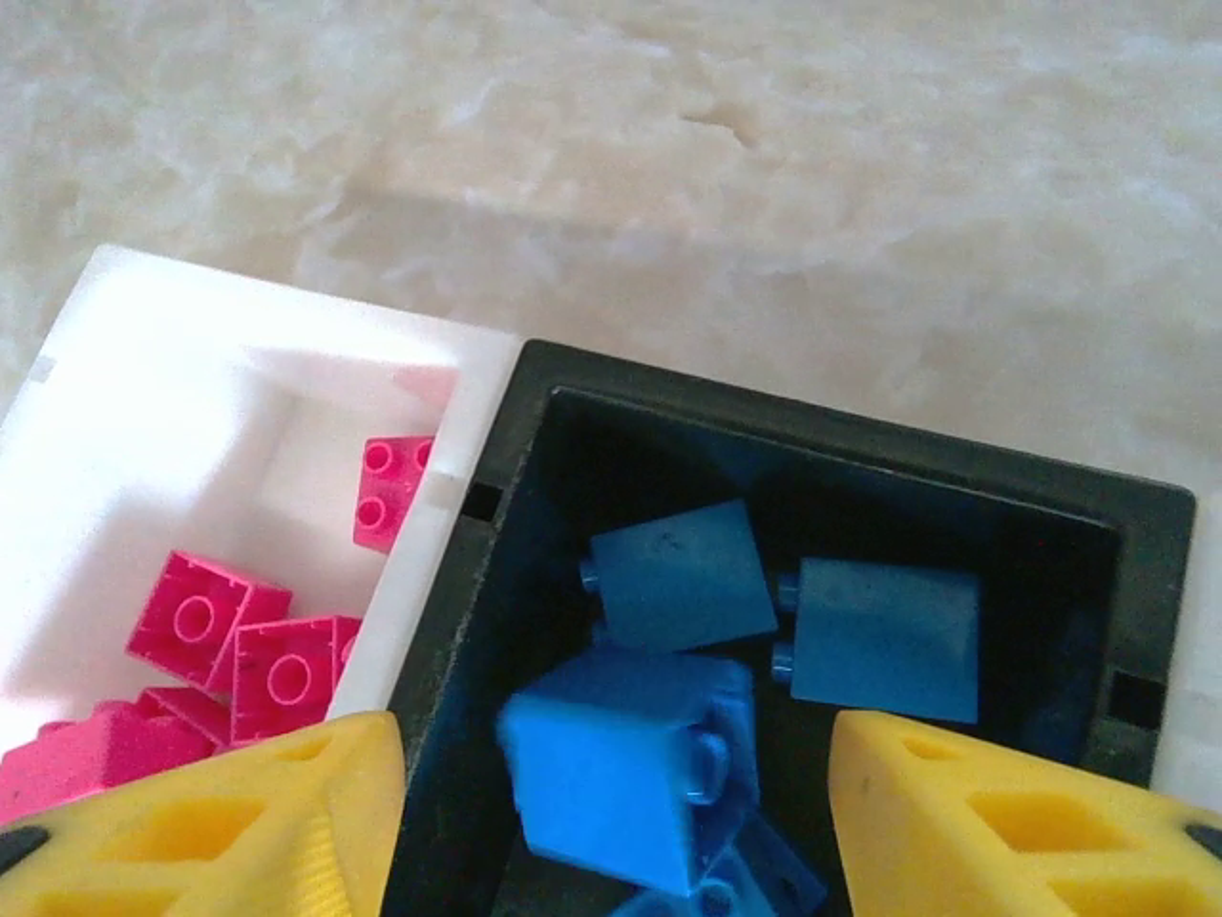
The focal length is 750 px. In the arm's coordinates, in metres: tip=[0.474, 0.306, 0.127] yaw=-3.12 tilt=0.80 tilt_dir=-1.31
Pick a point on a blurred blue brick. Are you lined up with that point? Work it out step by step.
Blurred blue brick: at (631, 765)
Going straight down, the gripper lands at: (668, 741)
Offset right in the picture ~ -0.007 m
Offset up in the picture ~ -0.004 m
Picture right, in the arm's axes = (cos(yaw), sin(yaw)) = (cos(-3.12), sin(-3.12)) = (-1.000, -0.022)
Picture up, in the arm's axes = (-sin(yaw), cos(yaw)) = (0.022, -1.000)
Move = offset right * picture right + offset up * picture up = -0.007 * (-1.000, -0.022) + (-0.004) * (0.022, -1.000) = (0.007, 0.004) m
Goal = tip + move = (0.474, 0.306) + (0.007, 0.004) = (0.481, 0.310) m
Distance to move = sqrt(0.007**2 + 0.004**2) = 0.008 m
Lined up (within 0.02 m)? 0.008 < 0.02, so yes
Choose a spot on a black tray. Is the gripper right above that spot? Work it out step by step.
Black tray: at (821, 449)
Going straight down, the gripper lands at: (668, 741)
Offset right in the picture ~ 0.030 m
Offset up in the picture ~ 0.048 m
Picture right, in the arm's axes = (cos(yaw), sin(yaw)) = (cos(-3.12), sin(-3.12)) = (-1.000, -0.022)
Picture up, in the arm's axes = (-sin(yaw), cos(yaw)) = (0.022, -1.000)
Move = offset right * picture right + offset up * picture up = 0.030 * (-1.000, -0.022) + 0.048 * (0.022, -1.000) = (-0.029, -0.049) m
Goal = tip + move = (0.474, 0.306) + (-0.029, -0.049) = (0.445, 0.257) m
Distance to move = sqrt((-0.029)**2 + (-0.049)**2) = 0.057 m
Lined up (within 0.02 m)? 0.057 >= 0.02, so no
